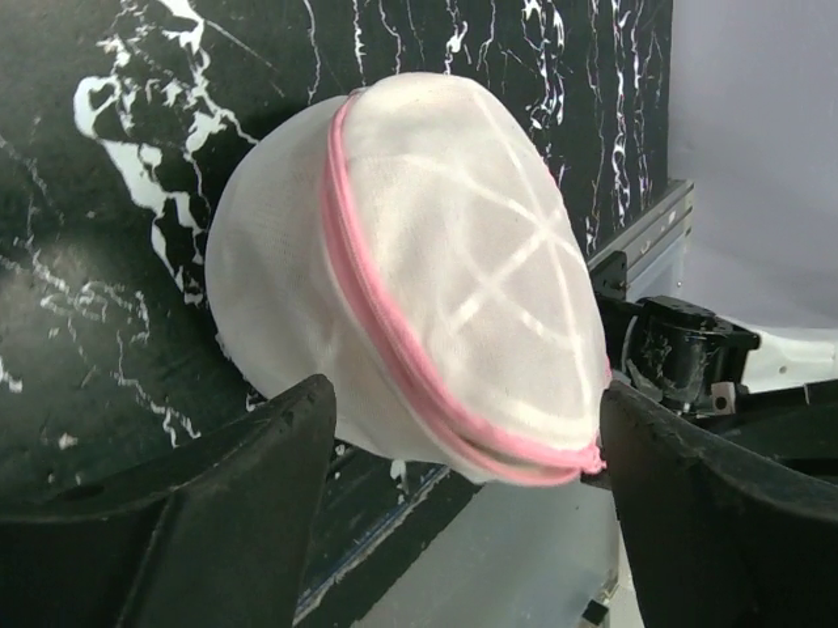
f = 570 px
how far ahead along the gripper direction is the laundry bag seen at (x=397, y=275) ~3.3 centimetres
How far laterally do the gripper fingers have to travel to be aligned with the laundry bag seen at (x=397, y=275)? 2.0 centimetres left
